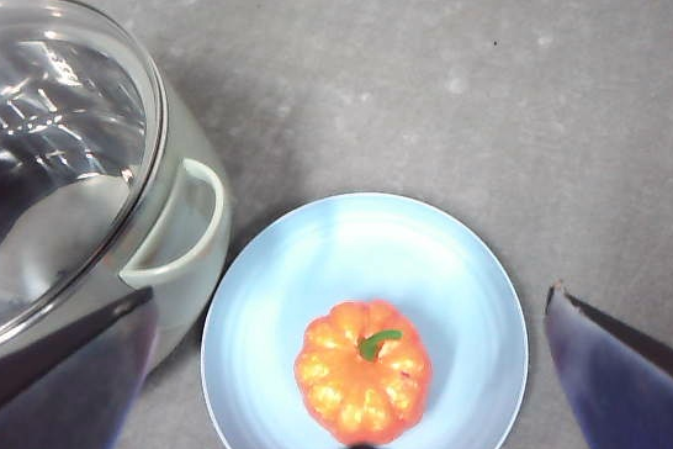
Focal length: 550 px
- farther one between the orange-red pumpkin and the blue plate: The blue plate
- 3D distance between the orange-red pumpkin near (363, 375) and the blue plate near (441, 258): 4.4 inches
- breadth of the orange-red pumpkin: 2.8 inches
